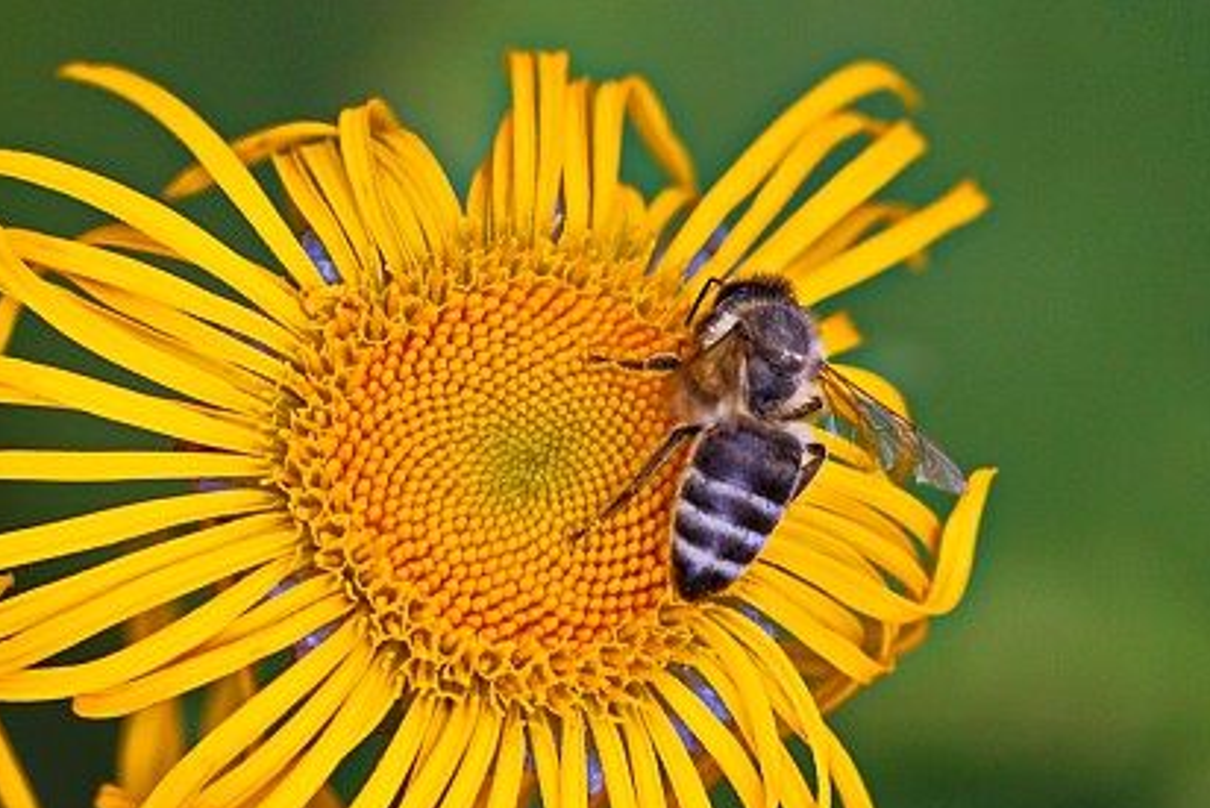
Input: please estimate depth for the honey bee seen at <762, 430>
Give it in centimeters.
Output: 18 cm.
